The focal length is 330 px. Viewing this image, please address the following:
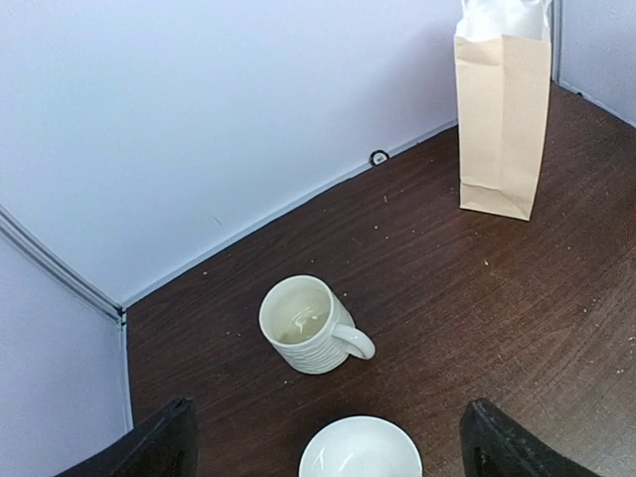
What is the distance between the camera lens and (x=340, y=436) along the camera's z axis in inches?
11.82

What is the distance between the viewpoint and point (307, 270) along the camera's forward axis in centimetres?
50.7

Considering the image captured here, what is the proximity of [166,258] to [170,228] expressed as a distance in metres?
0.074

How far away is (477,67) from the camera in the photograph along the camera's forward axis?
302 mm

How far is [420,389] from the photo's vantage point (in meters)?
0.350

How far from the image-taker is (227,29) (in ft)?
1.287

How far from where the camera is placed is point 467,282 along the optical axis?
412 millimetres

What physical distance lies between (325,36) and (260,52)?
10.5 cm

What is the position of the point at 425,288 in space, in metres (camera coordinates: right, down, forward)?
(0.131, 0.053, 0.427)

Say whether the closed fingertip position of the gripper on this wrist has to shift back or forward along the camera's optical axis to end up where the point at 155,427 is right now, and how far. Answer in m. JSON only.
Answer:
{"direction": "back", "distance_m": 0.022}

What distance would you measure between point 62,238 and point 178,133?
29.6 centimetres

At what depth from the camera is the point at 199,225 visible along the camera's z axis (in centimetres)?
58.7

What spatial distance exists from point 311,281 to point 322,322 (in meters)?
0.062

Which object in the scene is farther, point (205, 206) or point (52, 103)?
point (205, 206)

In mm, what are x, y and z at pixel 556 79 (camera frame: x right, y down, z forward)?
(593, -435, 651)

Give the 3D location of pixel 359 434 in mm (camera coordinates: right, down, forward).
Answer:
(33, 188, 301)

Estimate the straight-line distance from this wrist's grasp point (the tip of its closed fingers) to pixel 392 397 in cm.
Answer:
29.7

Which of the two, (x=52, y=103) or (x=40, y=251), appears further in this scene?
(x=40, y=251)

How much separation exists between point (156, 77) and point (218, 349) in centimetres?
41.2

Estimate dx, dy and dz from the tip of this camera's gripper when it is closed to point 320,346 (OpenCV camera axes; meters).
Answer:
(-0.008, 0.053, 0.258)

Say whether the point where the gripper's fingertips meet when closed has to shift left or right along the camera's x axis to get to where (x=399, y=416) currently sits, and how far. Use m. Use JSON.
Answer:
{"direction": "right", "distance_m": 0.081}

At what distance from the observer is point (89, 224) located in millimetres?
487

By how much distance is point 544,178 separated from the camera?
47.0cm

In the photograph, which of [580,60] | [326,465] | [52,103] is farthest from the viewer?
[580,60]

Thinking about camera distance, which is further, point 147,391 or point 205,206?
point 205,206

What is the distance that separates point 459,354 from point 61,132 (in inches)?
24.92

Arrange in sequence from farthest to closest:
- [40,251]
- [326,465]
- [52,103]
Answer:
[40,251] → [52,103] → [326,465]
